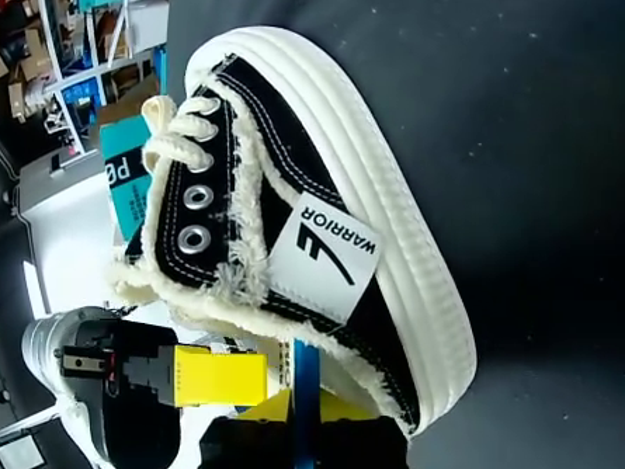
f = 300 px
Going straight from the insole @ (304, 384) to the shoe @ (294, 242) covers 49mm.
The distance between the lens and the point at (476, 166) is 90mm.
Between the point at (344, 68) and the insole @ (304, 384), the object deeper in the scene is the point at (344, 68).
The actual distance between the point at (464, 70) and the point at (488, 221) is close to 53mm.
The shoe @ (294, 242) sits 102mm from the camera.
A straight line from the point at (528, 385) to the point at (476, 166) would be 89mm long.
